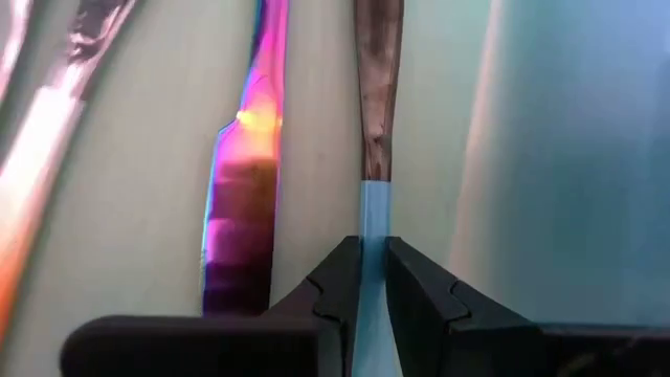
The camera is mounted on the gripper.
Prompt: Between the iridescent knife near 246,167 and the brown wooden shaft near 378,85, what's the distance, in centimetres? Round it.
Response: 5 centimetres

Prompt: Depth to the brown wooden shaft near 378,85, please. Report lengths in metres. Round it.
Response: 0.11 metres

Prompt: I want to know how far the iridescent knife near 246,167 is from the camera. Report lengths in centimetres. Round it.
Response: 10 centimetres

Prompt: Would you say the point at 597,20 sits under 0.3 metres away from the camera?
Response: Yes

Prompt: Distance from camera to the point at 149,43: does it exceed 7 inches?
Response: No

